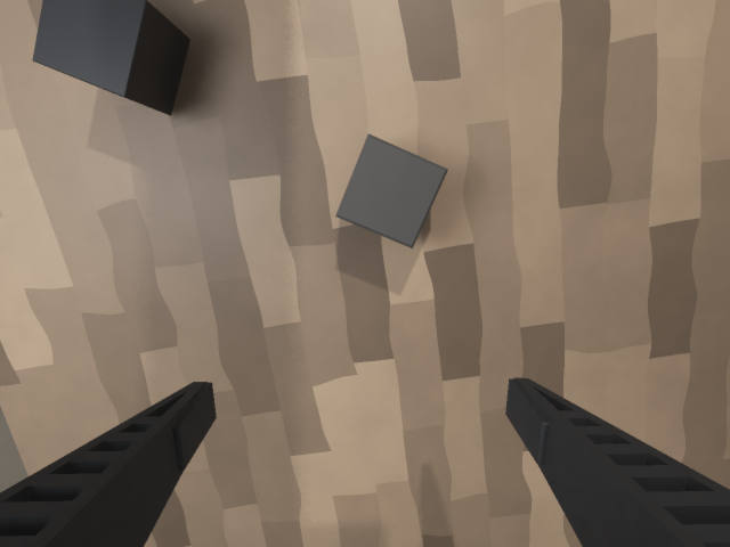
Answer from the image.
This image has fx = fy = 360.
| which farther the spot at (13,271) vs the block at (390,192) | The spot at (13,271). |
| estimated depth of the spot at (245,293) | 24 centimeters. |
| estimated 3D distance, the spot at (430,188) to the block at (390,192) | 2 centimeters. |
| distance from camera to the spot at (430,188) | 18 centimeters. |
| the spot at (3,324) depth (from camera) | 24 centimeters. |
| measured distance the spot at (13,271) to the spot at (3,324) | 4 centimeters. |
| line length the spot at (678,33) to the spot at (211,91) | 27 centimeters. |
